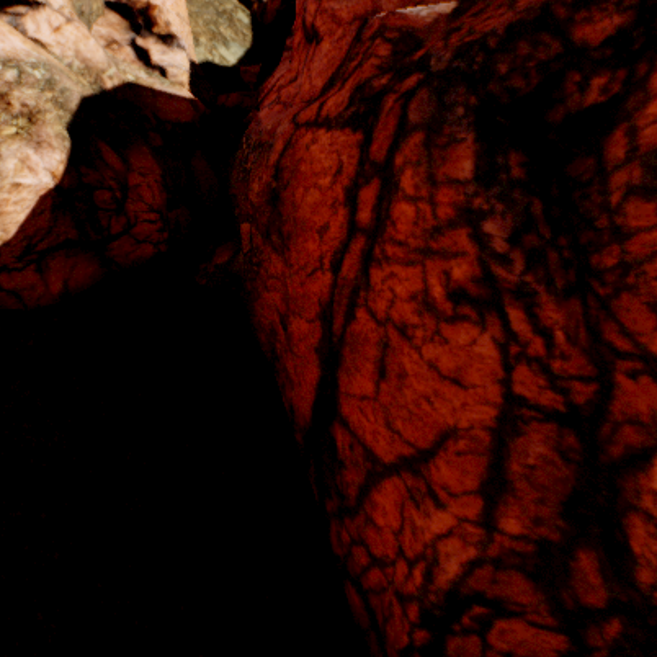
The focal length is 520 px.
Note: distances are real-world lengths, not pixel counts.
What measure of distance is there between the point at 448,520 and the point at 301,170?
721cm

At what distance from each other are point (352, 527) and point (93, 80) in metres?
14.3

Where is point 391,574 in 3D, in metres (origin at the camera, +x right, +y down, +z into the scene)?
(0.97, 4.06, 9.74)

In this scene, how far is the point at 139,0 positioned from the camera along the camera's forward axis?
691 inches

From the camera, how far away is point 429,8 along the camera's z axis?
986 cm

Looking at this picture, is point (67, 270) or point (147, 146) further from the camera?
point (147, 146)

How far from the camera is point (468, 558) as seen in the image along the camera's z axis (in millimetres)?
8651

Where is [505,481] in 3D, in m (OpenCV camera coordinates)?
(2.43, 2.08, 8.19)

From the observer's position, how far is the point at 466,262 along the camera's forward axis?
7.77m

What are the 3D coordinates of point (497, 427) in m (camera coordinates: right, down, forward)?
(2.31, 1.32, 8.02)

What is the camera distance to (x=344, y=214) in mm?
10110

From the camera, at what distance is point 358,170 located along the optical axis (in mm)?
9819

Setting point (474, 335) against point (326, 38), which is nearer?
point (474, 335)

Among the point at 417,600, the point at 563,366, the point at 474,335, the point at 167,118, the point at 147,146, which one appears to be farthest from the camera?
the point at 167,118

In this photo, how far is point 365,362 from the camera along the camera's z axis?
9.61 meters

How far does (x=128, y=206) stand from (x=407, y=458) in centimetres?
975

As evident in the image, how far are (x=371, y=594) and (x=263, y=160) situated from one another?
9.46 metres

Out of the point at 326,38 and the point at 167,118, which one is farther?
the point at 167,118

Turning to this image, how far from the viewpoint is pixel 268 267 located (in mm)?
13024

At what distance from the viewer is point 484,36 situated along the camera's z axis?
8.19 metres

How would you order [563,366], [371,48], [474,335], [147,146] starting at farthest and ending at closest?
[147,146], [371,48], [474,335], [563,366]

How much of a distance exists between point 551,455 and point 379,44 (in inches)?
306

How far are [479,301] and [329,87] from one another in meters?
6.72
